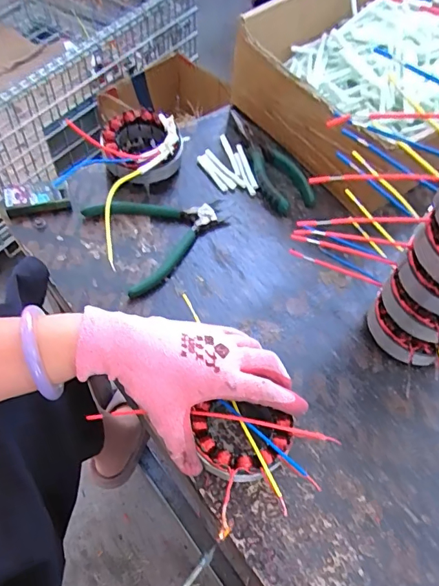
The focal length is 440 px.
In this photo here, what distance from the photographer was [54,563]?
0.361 meters

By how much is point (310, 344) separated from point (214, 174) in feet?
0.747

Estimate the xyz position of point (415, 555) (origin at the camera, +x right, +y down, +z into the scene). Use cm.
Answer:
(15.9, 21.1, 32.1)

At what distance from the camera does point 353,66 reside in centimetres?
61.8

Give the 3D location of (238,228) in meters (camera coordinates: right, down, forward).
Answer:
(0.019, -0.060, 0.511)

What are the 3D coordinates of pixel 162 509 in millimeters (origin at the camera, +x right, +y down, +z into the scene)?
(-115, 443, 815)

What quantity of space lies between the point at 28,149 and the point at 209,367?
0.876 m

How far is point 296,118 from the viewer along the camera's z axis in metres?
0.545

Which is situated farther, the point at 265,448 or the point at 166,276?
the point at 166,276

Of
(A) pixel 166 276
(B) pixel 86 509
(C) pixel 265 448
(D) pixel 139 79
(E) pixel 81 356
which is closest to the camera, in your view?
(E) pixel 81 356

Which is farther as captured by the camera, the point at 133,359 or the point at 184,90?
the point at 184,90

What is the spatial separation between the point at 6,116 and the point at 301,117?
0.674m

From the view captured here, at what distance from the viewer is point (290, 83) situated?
539mm

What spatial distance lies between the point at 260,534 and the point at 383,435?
0.478 feet

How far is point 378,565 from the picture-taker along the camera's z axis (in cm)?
31.2

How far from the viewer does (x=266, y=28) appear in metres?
0.591

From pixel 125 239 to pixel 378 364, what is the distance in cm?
28.6

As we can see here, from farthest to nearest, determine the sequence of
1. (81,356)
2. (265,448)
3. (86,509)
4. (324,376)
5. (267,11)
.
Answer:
(86,509) > (267,11) > (324,376) > (265,448) > (81,356)

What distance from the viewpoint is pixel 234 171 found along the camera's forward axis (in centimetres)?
55.4

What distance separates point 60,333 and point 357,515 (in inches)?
10.84

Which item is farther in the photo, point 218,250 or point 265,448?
point 218,250

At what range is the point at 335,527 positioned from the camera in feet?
1.076

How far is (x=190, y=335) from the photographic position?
332 mm
